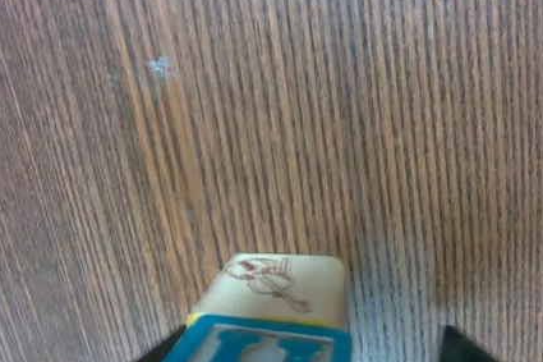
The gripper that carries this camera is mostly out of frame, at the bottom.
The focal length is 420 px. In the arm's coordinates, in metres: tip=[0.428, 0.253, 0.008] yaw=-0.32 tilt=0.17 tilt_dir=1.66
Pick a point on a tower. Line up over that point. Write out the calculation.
Tower: at (262, 299)
Going straight down, the gripper lands at: (324, 299)
Offset right in the picture ≈ -0.011 m
Offset up in the picture ≈ 0.014 m
Picture right, in the arm's axes = (cos(yaw), sin(yaw)) = (cos(-0.32), sin(-0.32)) = (0.949, -0.315)
Picture up, in the arm's axes = (-sin(yaw), cos(yaw)) = (0.315, 0.949)
Move = offset right · picture right + offset up · picture up = -0.011 · (0.949, -0.315) + 0.014 · (0.315, 0.949) = (-0.006, 0.017) m
Goal = tip + move = (0.428, 0.253) + (-0.006, 0.017) = (0.422, 0.270) m
Distance to move = √((-0.006)² + 0.017²) = 0.018 m
Lined up already (within 0.02 m)? 0.018 < 0.02, so yes
